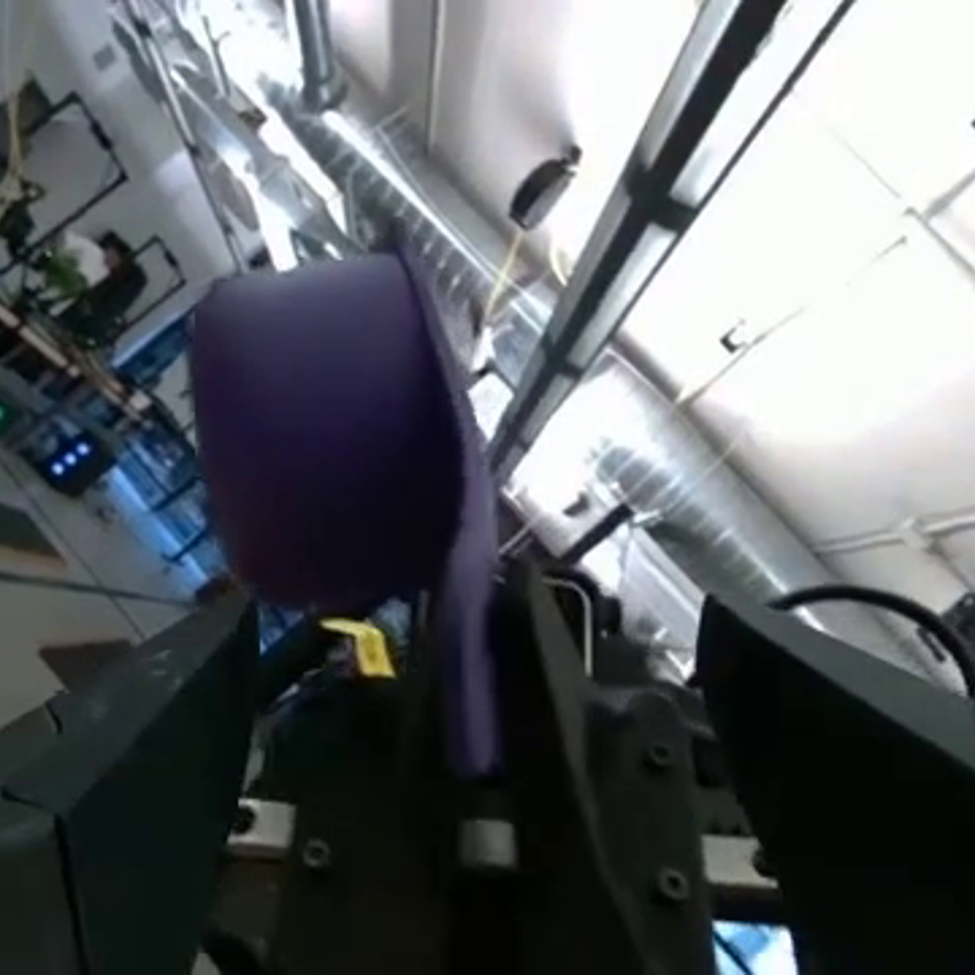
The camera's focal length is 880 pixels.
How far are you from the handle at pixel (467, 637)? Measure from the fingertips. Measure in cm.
Roughly 0.4 cm.

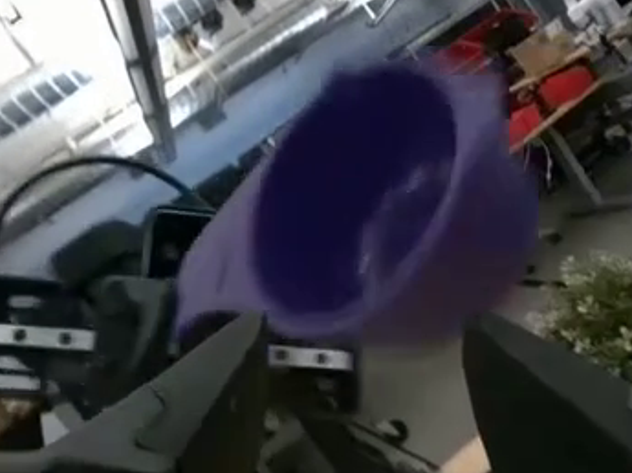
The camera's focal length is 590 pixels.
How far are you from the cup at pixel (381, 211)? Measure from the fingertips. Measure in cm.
Roughly 4.8 cm.

